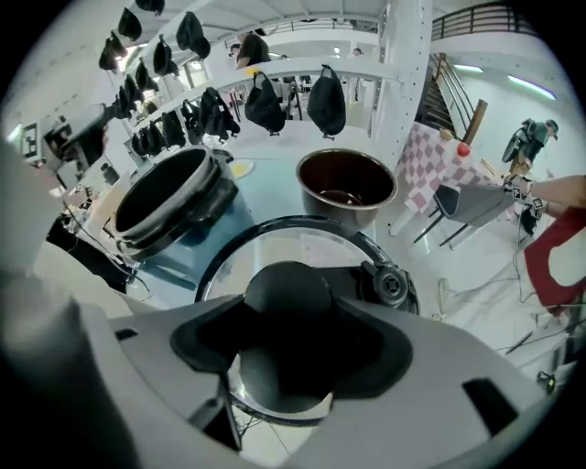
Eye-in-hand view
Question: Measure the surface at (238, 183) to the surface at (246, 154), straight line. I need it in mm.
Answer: around 260 millimetres

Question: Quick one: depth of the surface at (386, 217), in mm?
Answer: around 1144 millimetres

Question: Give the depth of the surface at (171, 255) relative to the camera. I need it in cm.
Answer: around 15.1 centimetres

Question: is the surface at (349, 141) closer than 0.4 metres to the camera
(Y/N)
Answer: N

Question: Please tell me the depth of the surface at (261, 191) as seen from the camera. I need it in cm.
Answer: around 44.3 centimetres

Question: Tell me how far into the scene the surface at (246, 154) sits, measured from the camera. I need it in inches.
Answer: around 24.9 inches

